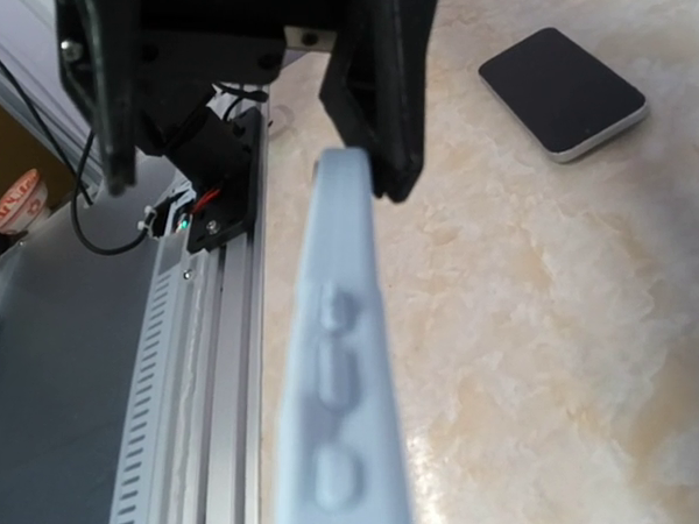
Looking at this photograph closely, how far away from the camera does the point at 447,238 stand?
364 millimetres

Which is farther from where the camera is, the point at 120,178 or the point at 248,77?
the point at 248,77

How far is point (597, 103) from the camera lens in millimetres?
349

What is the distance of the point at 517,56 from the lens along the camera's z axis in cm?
42.7

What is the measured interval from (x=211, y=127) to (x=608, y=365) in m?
0.401

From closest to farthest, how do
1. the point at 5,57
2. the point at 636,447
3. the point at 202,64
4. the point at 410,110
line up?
the point at 410,110 → the point at 202,64 → the point at 636,447 → the point at 5,57

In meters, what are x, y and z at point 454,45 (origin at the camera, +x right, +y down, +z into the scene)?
(0.093, -0.191, 0.505)

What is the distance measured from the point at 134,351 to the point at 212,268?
96 millimetres

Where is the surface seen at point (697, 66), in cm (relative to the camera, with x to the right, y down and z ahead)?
(22.0, -12.3, 33.4)

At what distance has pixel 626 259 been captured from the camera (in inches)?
11.25

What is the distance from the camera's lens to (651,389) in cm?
23.9

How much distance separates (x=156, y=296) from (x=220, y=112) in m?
0.272

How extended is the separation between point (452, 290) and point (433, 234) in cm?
5.0

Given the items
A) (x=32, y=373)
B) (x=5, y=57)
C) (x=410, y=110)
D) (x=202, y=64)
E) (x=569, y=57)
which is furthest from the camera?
(x=5, y=57)

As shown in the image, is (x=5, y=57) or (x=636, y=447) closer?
(x=636, y=447)

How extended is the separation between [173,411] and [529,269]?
10.16 inches

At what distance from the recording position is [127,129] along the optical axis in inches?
4.53

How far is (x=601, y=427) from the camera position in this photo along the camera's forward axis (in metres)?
0.242

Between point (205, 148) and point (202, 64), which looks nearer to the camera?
point (202, 64)

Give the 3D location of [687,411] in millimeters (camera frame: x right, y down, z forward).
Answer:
(142, 62, 225)

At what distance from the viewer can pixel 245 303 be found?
437 mm

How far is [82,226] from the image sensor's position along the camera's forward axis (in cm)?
73.0

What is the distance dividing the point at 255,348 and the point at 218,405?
4.6cm
